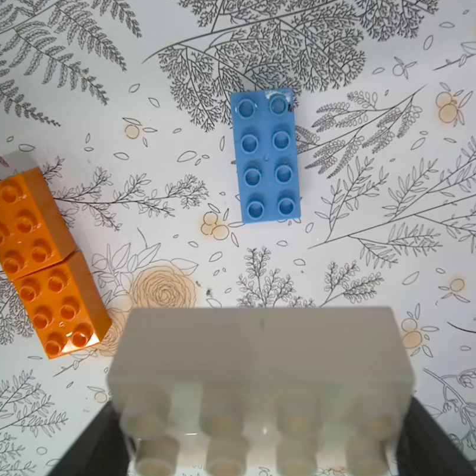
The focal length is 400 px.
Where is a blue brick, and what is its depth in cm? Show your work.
Position in the image: (263, 109)
Edges: (236, 158), (296, 153)
Size in the image = √((296 − 236)² + (158 − 153)²) = 60 px
Actual size ≈ 3.1 cm
Depth = focal length × actual size / size in the image = 400 × 3.1 / 60 = 20.7 cm
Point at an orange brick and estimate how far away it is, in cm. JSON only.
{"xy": [16, 212], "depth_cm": 20.3}
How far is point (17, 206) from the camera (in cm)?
20.2
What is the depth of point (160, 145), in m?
0.217
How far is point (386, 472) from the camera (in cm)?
8.5
